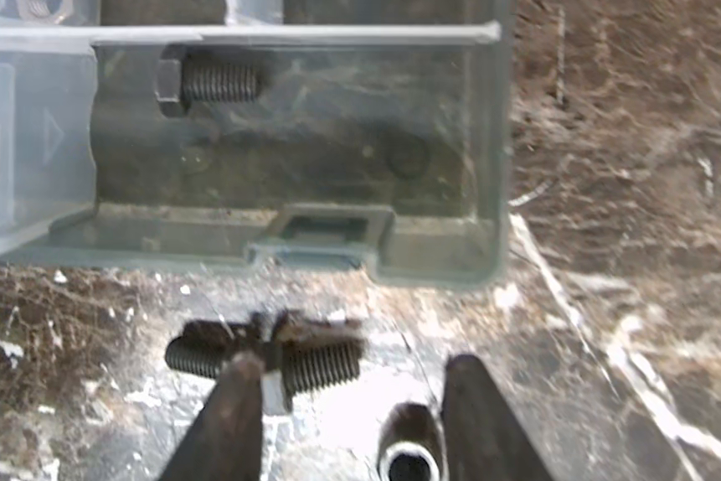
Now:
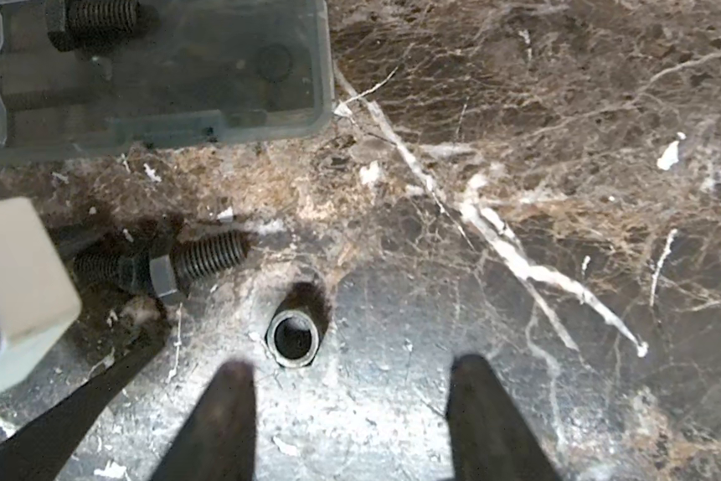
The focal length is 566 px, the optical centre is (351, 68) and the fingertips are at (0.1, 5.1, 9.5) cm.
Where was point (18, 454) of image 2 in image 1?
out of view
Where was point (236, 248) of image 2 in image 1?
[350, 362]
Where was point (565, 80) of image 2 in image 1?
out of view
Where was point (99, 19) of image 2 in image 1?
[215, 91]
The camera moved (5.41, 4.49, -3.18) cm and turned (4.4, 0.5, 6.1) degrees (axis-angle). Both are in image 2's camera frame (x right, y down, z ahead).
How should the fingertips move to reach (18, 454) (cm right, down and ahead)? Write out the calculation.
Same point in image 1: out of view, so can't triangulate
Depth by eye ≈ 16.0 cm
Right of the camera ≈ -9.4 cm
Down from the camera ≈ 10.2 cm
Offset = (right, down, depth) - fingertips = (-9.4, 10.2, 16.0) - (0.1, 5.1, 9.5) = (-9.5, 5.1, 6.5) cm
Would closing now pinch that exact spot? no
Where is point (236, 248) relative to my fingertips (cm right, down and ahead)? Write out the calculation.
Same point in image 1: (350, 362)
Lens distortion: small
With the camera's turn undone = (350, 362) rotated by (-4.4, -0.5, -6.1) degrees = (380, 418)
Parallax in y = 418 - 248 = 170 px
Pixels from centre = 418 - 68 = 350 px
Depth = (focal length × move down - pixels from centre × move ahead) / parallax = (566 × 4.49 - 350 × (-3.18)) / 170 = (2541.34 - (-1113)) / 170 = 3654.34 / 170 = 21.5 cm
Right of the camera ≈ -4.3 cm
Down from the camera ≈ 6.4 cm
Offset = (right, down, depth) - fingertips = (-4.3, 6.4, 21.5) - (0.1, 5.1, 9.5) = (-4.4, 1.3, 12.0) cm
Would closing now pinch that exact spot? no
